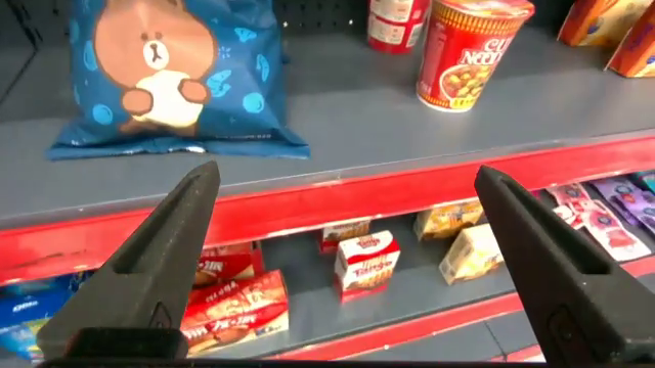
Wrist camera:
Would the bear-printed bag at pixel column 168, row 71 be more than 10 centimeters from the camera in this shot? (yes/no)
yes
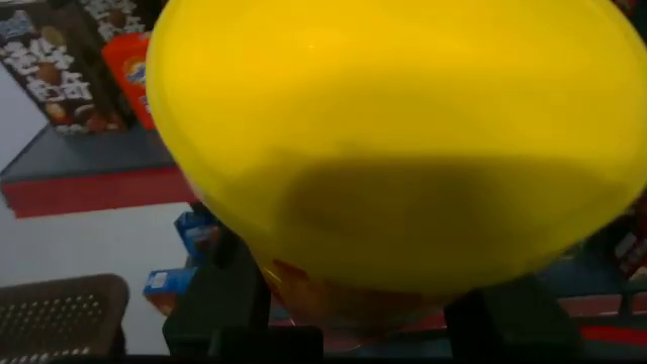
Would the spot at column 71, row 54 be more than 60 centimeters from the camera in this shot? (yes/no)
no
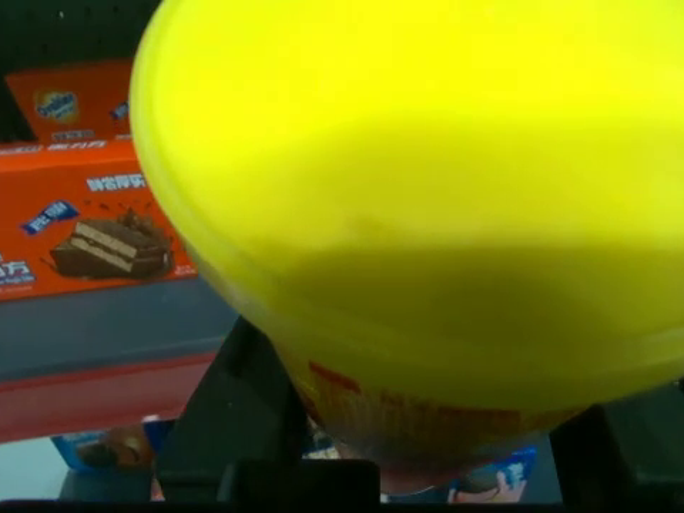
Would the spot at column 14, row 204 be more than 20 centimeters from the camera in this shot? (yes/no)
yes
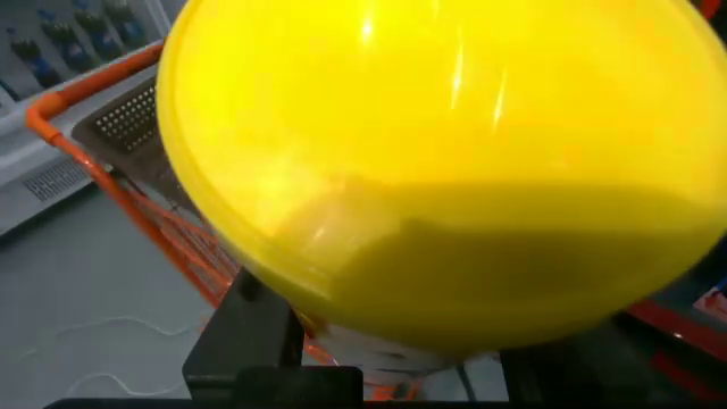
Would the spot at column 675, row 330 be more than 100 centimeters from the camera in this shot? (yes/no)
no
